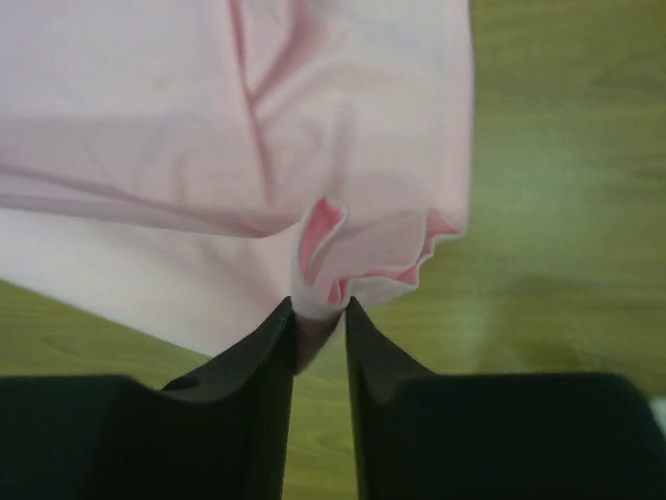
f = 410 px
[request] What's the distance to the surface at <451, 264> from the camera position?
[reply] 291 millimeters
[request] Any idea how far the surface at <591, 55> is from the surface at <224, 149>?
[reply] 247 millimeters
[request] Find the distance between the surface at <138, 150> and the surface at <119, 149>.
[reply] 14 millimeters
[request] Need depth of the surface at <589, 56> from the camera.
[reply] 258 millimeters
